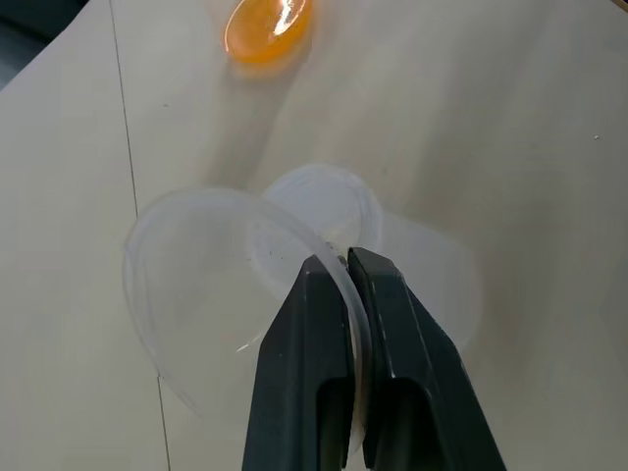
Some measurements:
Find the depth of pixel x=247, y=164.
I'd say 12.5 inches.
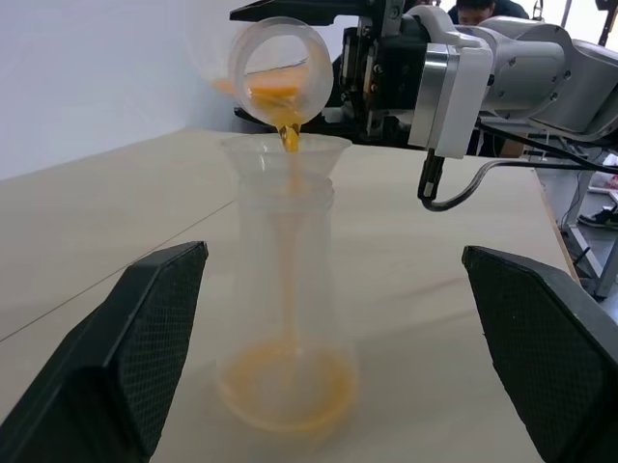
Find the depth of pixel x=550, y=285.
I'd say 2.7 inches.
